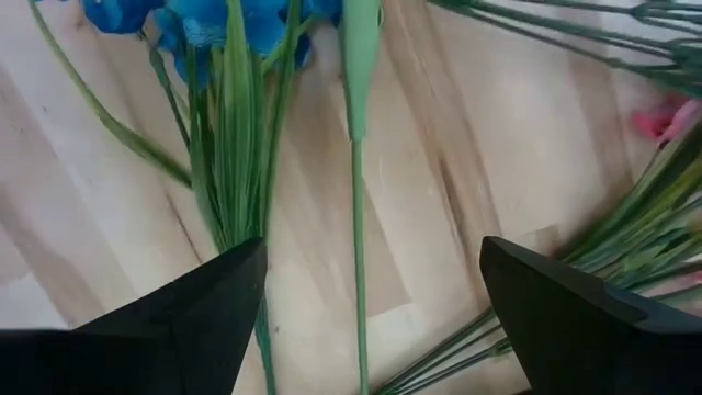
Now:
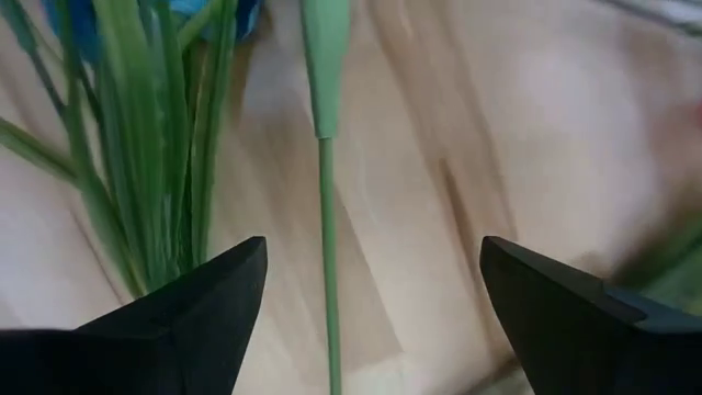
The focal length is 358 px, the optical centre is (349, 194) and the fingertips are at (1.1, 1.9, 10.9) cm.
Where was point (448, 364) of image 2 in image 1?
[445, 311]
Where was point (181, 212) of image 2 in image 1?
[254, 198]
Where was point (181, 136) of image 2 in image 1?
[259, 140]
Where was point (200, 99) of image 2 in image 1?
[269, 109]
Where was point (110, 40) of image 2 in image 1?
[225, 83]
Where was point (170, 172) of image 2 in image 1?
[251, 168]
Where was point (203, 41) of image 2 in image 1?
[272, 71]
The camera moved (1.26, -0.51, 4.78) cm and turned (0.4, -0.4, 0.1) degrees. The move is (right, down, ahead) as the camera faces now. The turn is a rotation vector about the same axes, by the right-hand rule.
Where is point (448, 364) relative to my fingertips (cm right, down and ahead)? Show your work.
Same point in image 1: (445, 311)
Lens distortion: small
With the camera's turn undone = (445, 311) rotated by (-0.4, 0.4, -0.1) degrees = (448, 314)
Disparity in y = 314 - 364 = -50 px
Pixels from centre = 314 - 194 = 120 px
Depth = (focal length * move down - pixels from centre * move ahead) / disparity = (358 * (-0.51) - 120 * 4.78) / (-50) = (-182.58 - 573.6) / (-50) = -756.18 / (-50) = 15.1 cm
Right of the camera = (x - centre x) * depth / focal length = (448 - 349) * 15.1 / 358 = 4.2 cm
Down from the camera = (y - centre y) * depth / focal length = (364 - 194) * 15.1 / 358 = 7.2 cm
Offset = (right, down, depth) - fingertips = (4.2, 7.2, 15.1) - (1.1, 1.9, 10.9) = (3.1, 5.3, 4.2) cm
Between the fingers? no
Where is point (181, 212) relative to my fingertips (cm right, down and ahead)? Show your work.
Same point in image 1: (254, 198)
Lens distortion: small
With the camera's turn undone = (254, 198) rotated by (-0.4, 0.4, -0.1) degrees = (257, 201)
Disparity in x = 257 - 181 = 76 px
Pixels from centre = 257 - 349 = -92 px
Depth = (focal length * move right - pixels from centre * move ahead) / disparity = (358 * 1.26 - (-92) * 4.78) / 76 = (451.08 - (-439.76)) / 76 = 890.84 / 76 = 11.7 cm
Right of the camera = (x - centre x) * depth / focal length = (181 - 349) * 11.7 / 358 = -5.5 cm
Down from the camera = (y - centre y) * depth / focal length = (212 - 194) * 11.7 / 358 = 0.6 cm
Offset = (right, down, depth) - fingertips = (-5.5, 0.6, 11.7) - (1.1, 1.9, 10.9) = (-6.6, -1.3, 0.8) cm
Between the fingers? no
